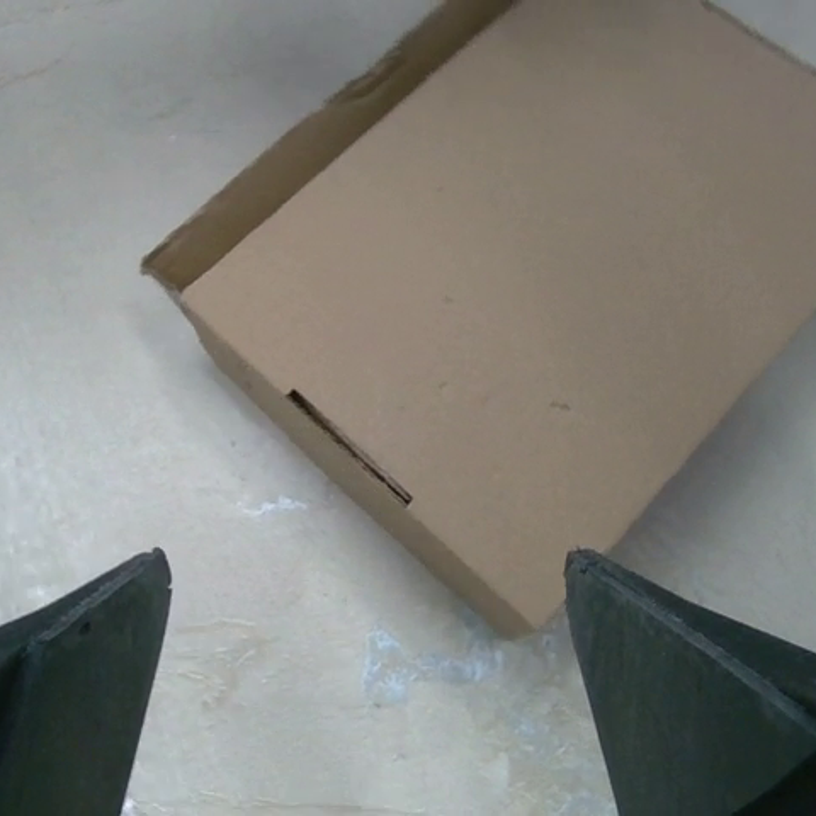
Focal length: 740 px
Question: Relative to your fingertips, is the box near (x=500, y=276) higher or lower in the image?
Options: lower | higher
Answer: higher

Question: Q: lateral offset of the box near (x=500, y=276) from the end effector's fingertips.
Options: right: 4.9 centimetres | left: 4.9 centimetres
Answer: right: 4.9 centimetres

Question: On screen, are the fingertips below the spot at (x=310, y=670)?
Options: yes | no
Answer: no

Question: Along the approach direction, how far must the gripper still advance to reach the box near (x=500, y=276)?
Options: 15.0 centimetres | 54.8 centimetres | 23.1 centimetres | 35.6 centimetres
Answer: 15.0 centimetres

